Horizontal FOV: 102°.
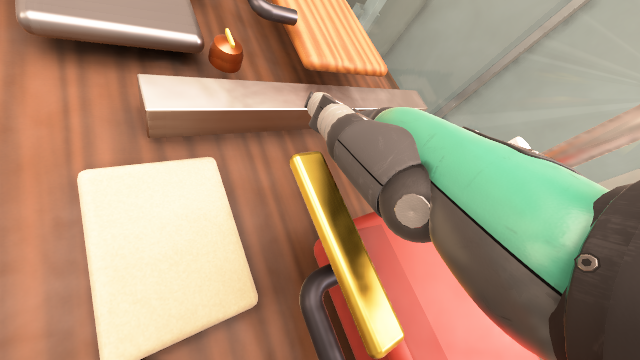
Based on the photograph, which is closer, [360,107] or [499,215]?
[499,215]

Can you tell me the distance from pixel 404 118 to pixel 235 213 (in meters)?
0.180

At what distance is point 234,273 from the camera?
0.207 m

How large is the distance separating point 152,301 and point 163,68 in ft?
0.770

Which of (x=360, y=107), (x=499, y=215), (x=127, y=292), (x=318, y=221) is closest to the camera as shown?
(x=499, y=215)

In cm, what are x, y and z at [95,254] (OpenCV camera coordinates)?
(-14.9, 4.9, 17.4)

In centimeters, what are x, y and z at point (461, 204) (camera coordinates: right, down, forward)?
(4.1, 0.7, 7.5)

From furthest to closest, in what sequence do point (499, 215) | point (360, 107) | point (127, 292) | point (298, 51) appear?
point (360, 107) → point (298, 51) → point (127, 292) → point (499, 215)

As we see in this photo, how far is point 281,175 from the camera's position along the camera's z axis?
288 mm

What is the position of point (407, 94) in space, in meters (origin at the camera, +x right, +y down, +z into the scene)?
(0.143, -0.139, 0.426)

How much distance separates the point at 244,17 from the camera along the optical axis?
388 mm

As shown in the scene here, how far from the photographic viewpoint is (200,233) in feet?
0.686

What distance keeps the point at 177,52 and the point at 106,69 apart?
7.6cm

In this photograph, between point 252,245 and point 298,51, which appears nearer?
point 252,245

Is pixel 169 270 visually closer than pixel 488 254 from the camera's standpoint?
No

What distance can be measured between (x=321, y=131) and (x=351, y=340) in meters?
0.155

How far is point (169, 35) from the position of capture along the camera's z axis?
25.8cm

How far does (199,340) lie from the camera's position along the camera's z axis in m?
0.189

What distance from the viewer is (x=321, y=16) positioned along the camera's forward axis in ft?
1.132

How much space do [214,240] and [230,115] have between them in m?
0.120

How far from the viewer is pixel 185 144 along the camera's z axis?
25.3 cm

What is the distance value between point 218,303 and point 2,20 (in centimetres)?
30.9

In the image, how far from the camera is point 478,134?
0.333 ft
